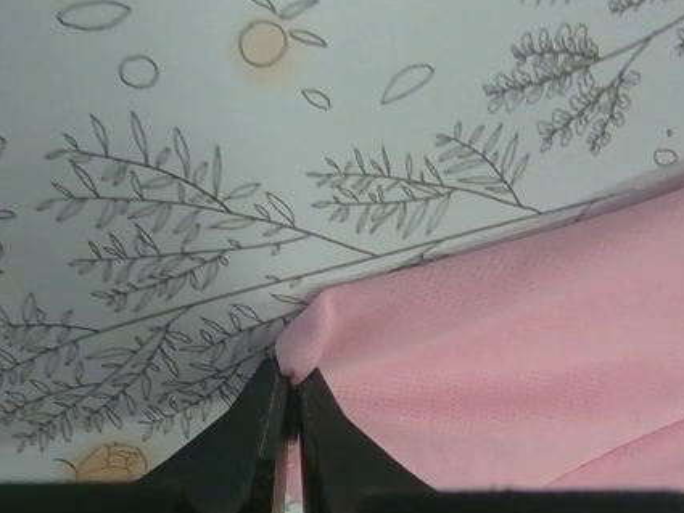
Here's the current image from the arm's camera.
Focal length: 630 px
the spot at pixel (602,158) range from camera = 14.7 centimetres.
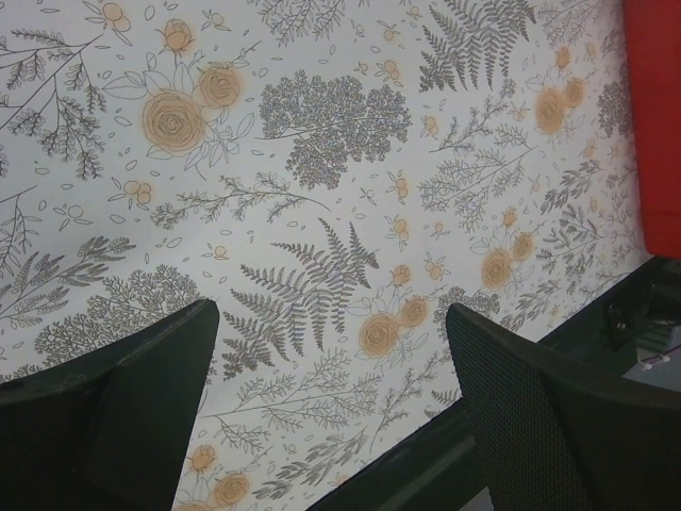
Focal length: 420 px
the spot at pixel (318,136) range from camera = 32.3 centimetres.
